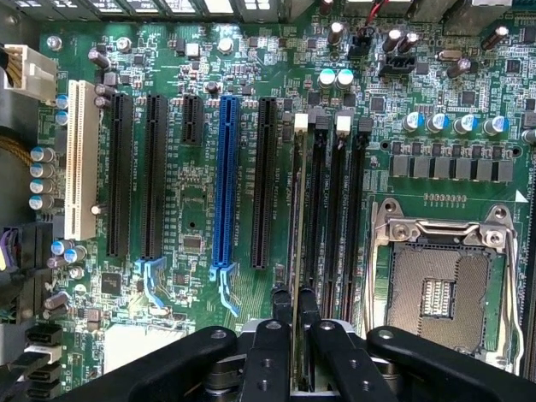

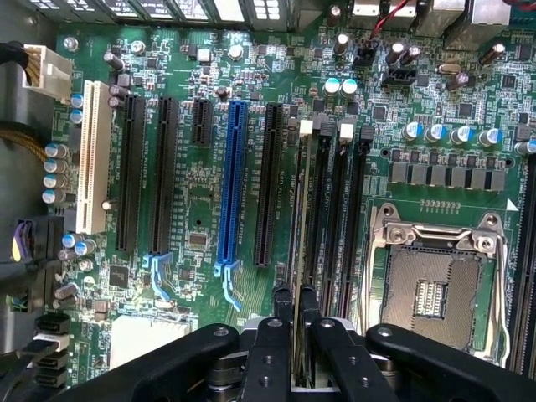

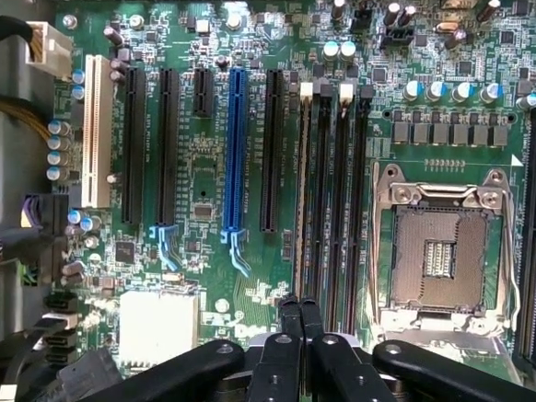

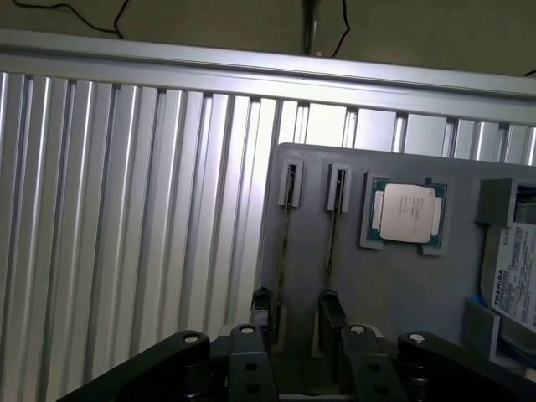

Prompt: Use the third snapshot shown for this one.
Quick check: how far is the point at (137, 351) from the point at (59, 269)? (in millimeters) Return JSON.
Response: {"result_mm": 67}

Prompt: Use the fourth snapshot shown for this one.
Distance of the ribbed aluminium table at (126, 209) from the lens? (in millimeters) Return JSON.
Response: {"result_mm": 277}

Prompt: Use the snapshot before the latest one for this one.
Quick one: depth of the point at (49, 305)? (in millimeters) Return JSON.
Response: {"result_mm": 215}

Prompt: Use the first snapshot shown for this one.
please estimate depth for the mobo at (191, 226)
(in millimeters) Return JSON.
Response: {"result_mm": 189}

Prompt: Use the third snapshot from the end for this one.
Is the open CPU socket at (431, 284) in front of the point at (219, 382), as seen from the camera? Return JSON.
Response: {"result": false}

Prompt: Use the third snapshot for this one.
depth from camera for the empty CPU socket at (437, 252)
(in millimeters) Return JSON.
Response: {"result_mm": 199}

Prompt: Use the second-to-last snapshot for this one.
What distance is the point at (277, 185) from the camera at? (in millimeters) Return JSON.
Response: {"result_mm": 206}

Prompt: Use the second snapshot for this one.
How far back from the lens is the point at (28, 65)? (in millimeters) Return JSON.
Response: {"result_mm": 160}

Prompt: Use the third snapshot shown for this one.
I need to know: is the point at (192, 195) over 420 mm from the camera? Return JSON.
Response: {"result": false}

